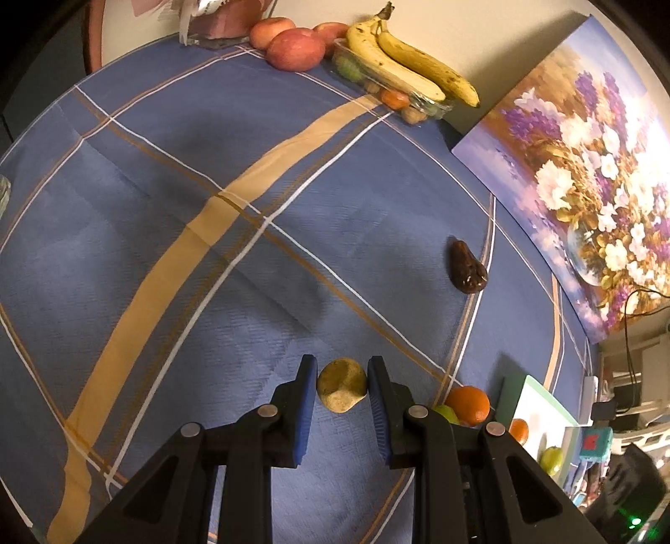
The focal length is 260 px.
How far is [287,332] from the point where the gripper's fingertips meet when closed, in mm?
43

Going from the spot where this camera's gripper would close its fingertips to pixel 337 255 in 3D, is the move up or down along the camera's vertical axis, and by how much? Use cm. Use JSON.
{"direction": "up", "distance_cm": 6.3}

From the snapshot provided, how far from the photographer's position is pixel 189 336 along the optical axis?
13.4 cm

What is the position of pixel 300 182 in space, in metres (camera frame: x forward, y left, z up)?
(0.189, 0.031, 0.089)

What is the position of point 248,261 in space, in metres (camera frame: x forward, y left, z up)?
(0.159, 0.059, 0.021)

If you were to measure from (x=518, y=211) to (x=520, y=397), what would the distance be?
279 millimetres

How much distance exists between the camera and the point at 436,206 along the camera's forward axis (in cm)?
24.4

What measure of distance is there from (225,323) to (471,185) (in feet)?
1.093

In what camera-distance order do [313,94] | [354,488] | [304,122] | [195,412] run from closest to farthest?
[195,412] → [354,488] → [304,122] → [313,94]

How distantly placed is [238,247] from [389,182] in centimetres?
15.3

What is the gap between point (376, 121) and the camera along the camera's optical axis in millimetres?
253

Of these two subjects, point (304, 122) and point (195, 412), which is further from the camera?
point (304, 122)

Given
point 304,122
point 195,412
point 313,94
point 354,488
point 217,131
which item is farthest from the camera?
point 313,94

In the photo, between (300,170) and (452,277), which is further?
(452,277)

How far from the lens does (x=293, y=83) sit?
22.7cm

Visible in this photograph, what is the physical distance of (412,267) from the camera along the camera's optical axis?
0.209m

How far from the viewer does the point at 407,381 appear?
0.594 feet

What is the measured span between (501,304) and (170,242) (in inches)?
12.41

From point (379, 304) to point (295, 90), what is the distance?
0.256 meters

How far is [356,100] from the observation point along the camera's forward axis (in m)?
0.256

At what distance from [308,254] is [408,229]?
0.098 m

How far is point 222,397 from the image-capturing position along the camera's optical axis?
13.2 centimetres

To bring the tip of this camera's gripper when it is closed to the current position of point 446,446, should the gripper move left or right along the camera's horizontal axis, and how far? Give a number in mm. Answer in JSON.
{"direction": "right", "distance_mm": 29}

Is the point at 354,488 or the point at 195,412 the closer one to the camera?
the point at 195,412

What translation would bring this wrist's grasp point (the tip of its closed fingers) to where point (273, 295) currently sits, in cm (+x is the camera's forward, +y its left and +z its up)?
(3.0, 4.1, 3.4)

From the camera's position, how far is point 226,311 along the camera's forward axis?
146 millimetres

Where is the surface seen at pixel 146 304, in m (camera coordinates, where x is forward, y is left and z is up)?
(0.126, 0.119, -0.007)
